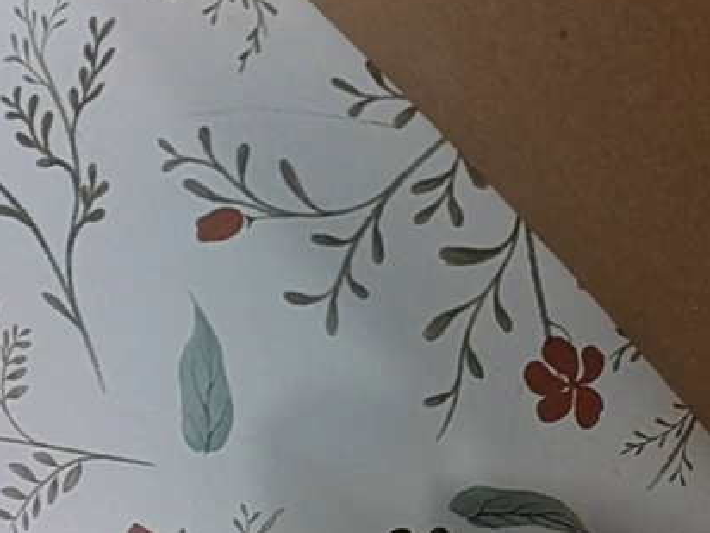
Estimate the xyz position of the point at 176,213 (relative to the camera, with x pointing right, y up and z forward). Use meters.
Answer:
(-0.038, 0.011, 0.122)

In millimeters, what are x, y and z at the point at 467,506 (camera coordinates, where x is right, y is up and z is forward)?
(22, -48, 108)

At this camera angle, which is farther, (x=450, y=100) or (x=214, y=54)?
(x=214, y=54)

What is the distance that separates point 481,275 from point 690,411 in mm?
54

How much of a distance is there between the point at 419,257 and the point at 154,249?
2.22 inches

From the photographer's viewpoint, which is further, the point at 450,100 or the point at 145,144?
the point at 145,144

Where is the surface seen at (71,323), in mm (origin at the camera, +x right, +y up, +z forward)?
(-64, -13, 121)

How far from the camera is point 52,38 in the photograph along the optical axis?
0.133 metres

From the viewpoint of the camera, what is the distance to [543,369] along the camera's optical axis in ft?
0.364

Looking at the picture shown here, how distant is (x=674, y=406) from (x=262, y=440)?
0.278ft

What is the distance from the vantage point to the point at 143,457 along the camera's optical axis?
0.116 m

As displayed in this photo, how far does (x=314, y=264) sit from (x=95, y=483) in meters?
0.069

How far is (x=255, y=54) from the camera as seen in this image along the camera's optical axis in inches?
4.97

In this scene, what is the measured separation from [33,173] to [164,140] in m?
0.036

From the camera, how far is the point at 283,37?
12.6cm

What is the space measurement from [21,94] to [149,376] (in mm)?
81

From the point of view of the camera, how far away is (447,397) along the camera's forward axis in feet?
0.367

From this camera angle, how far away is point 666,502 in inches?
4.09

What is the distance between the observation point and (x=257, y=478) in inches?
4.45

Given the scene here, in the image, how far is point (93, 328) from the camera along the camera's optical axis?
121 millimetres
